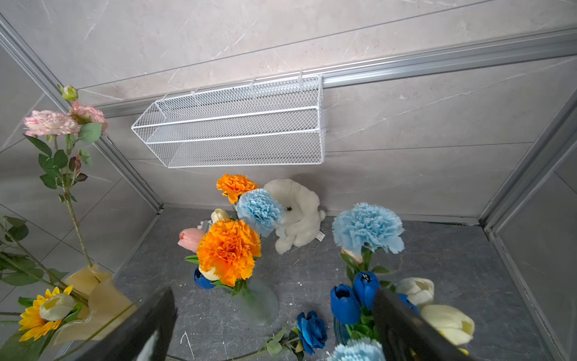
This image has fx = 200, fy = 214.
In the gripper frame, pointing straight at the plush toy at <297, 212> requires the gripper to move down.
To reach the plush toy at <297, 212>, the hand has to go right.
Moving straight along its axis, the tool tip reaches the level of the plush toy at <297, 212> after 35.0 cm.
